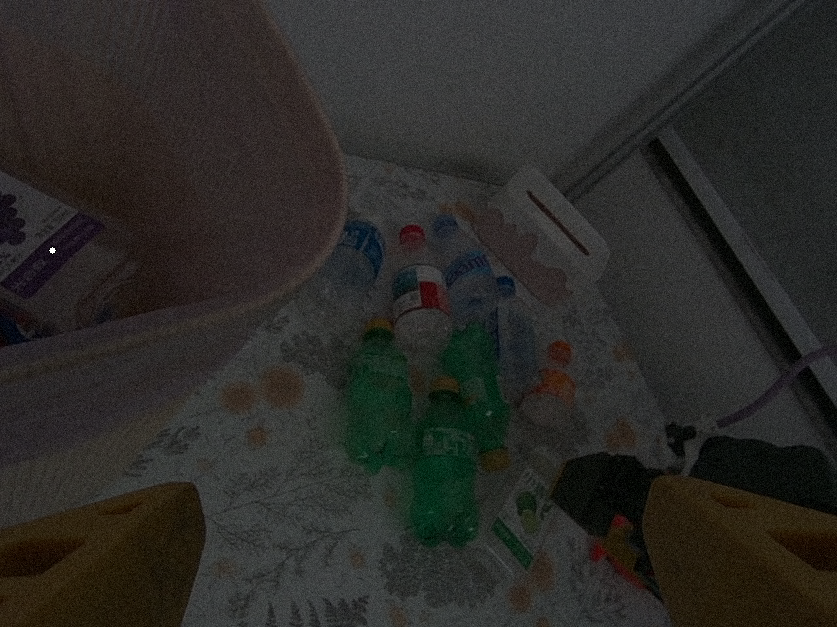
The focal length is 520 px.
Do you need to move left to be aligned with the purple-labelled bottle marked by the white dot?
yes
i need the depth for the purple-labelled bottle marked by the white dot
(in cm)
25.3
